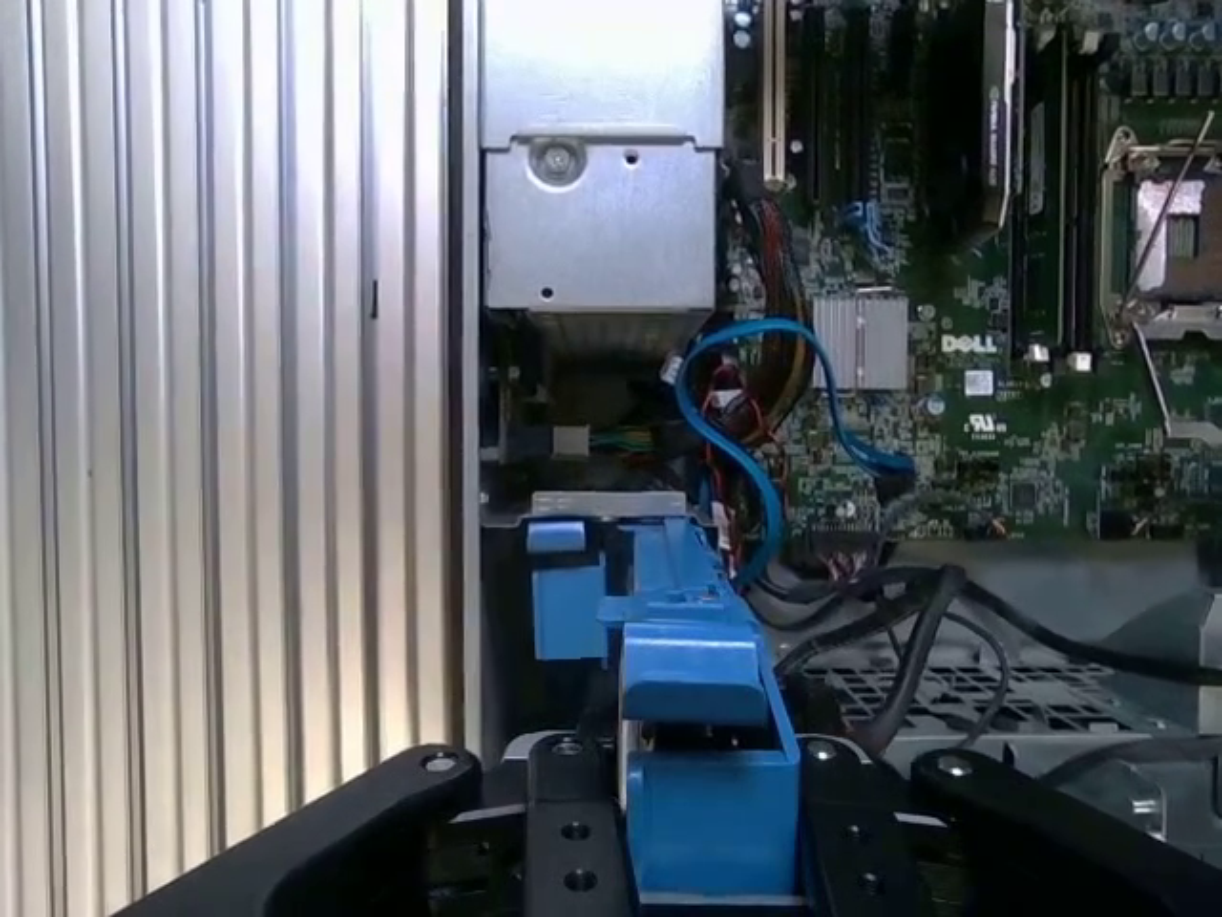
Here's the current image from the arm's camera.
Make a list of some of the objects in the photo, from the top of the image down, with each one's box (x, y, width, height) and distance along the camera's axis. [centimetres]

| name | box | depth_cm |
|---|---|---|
| silver metal power supply | [481, 0, 245, 357] | 20.0 |
| green motherboard | [779, 4, 443, 537] | 33.8 |
| black cable | [962, 581, 260, 105] | 28.4 |
| black cable | [747, 581, 87, 51] | 36.6 |
| black cable | [943, 611, 69, 138] | 27.8 |
| black cable | [1039, 736, 183, 53] | 24.5 |

